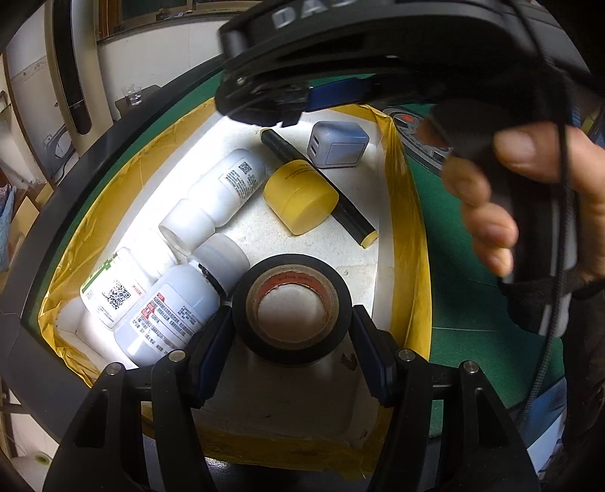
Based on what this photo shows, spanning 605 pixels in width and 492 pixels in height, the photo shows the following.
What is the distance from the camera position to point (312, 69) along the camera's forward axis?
0.208 ft

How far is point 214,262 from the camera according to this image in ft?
0.351

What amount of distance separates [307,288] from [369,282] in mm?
44

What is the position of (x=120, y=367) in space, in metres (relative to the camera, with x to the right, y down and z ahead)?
(-0.064, 0.045, 0.062)

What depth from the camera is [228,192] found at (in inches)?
5.21

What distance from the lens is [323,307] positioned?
0.428 ft

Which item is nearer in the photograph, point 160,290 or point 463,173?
point 463,173

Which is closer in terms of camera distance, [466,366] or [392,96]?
[466,366]

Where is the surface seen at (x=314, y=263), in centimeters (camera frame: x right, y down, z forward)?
(1.3, 0.8, 12.7)

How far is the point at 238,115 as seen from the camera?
113mm

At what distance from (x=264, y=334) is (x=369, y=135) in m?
0.234

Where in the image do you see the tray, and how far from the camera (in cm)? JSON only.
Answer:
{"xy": [400, 197], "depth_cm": 15.4}

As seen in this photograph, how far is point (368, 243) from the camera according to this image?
0.517ft

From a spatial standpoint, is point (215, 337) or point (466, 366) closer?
point (466, 366)

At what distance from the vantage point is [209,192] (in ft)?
0.419

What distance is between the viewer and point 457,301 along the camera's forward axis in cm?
15.4

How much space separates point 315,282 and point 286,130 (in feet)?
0.568

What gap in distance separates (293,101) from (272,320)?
0.120m
